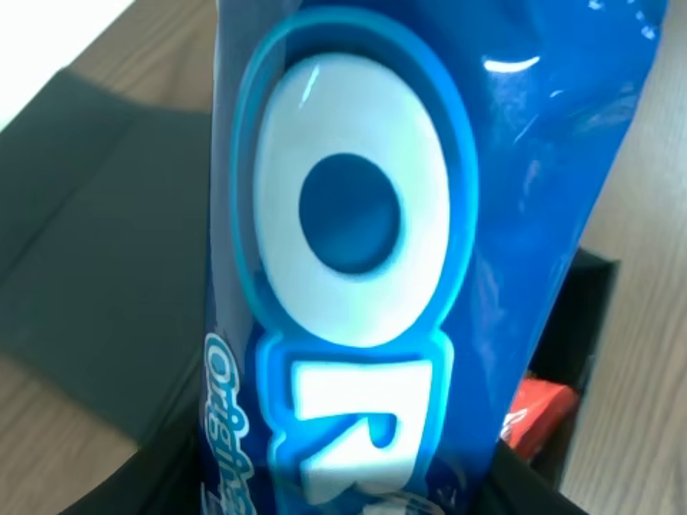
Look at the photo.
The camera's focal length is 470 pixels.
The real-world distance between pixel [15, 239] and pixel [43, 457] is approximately 14.8 cm.
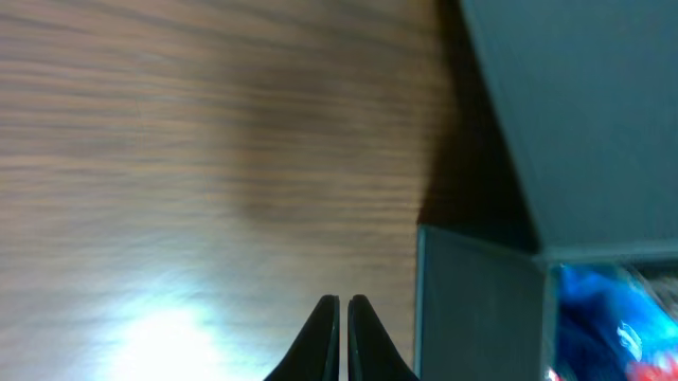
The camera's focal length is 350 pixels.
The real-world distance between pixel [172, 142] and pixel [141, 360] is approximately 9.4 cm.
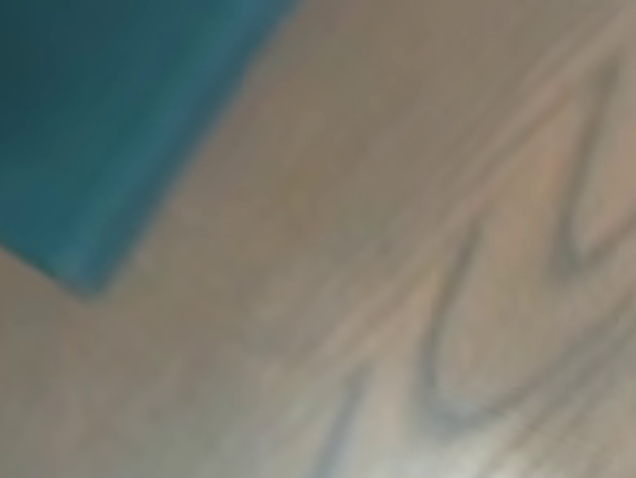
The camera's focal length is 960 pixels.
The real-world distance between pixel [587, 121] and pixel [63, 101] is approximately 24.5 cm.
